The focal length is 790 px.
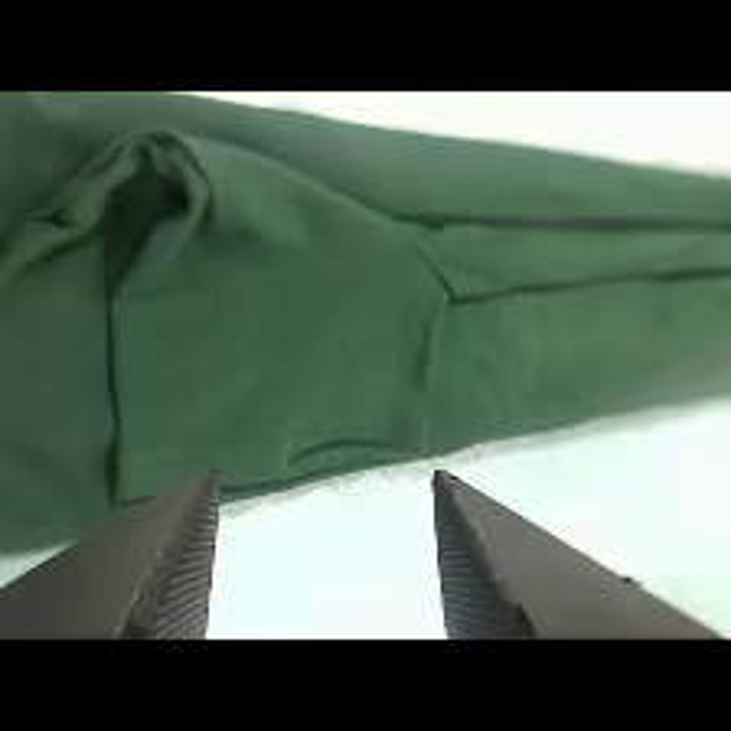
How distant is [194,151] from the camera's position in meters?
0.337

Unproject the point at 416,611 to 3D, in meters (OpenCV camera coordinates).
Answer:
(0.043, 0.134, 0.449)

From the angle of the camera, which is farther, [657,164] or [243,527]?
[657,164]

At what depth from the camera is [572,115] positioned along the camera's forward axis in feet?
1.603

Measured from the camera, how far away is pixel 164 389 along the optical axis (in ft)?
1.138

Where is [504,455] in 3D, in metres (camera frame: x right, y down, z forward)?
(0.101, 0.048, 0.486)

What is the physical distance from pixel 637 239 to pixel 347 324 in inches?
9.66

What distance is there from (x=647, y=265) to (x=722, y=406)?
0.163 meters

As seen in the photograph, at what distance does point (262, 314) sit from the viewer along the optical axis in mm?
371

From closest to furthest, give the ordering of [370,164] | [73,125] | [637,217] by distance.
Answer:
[73,125] → [370,164] → [637,217]

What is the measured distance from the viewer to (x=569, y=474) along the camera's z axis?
0.526 m

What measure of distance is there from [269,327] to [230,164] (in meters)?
0.077

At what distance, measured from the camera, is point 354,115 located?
1.289ft

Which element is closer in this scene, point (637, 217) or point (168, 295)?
point (168, 295)

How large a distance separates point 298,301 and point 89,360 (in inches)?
4.13

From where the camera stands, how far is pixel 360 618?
425 millimetres

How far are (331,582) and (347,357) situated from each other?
11.9cm

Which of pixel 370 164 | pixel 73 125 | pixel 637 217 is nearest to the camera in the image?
pixel 73 125

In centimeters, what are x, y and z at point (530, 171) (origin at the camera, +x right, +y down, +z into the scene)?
(11.2, -12.3, 46.5)

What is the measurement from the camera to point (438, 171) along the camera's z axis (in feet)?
1.390

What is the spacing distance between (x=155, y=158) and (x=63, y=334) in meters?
0.084

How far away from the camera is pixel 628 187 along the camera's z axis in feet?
1.693
